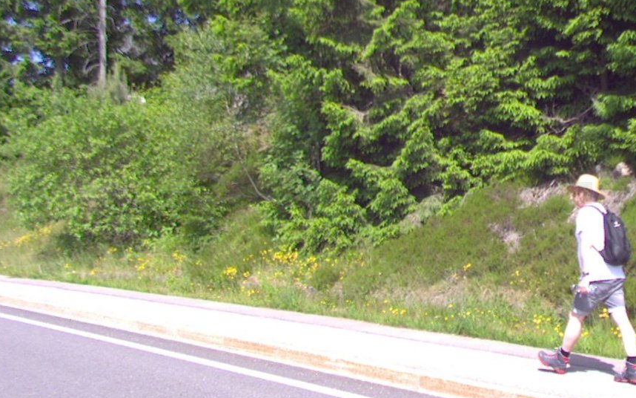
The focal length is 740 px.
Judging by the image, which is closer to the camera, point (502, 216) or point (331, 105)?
point (502, 216)

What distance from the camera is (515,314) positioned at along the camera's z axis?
9953 mm

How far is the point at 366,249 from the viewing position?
44.4ft

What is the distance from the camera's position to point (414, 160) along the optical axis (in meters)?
13.7

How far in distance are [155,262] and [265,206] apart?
2763 mm

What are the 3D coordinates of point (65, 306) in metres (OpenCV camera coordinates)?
(-3.75, 1.58, 12.20)

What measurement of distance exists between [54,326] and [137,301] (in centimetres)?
261

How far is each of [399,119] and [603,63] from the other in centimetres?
388

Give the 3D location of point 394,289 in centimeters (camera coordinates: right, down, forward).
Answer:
(124, 140, 1176)

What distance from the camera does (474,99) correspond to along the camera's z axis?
521 inches

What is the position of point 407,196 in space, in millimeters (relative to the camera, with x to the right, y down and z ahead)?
(1700, -54, 13890)

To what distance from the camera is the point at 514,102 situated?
13.2 m

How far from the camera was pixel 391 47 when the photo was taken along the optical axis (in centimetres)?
1434

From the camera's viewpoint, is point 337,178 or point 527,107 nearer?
point 527,107

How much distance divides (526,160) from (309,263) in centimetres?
454

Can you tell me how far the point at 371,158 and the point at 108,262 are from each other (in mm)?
7117

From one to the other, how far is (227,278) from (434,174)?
4614 millimetres

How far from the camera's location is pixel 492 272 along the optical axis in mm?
10802

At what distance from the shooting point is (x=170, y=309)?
11.9 metres

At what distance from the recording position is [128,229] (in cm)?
1895

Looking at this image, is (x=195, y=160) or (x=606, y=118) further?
(x=195, y=160)

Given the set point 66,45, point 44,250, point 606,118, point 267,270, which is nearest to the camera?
point 606,118

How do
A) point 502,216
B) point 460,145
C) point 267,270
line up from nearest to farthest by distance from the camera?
point 502,216 → point 460,145 → point 267,270
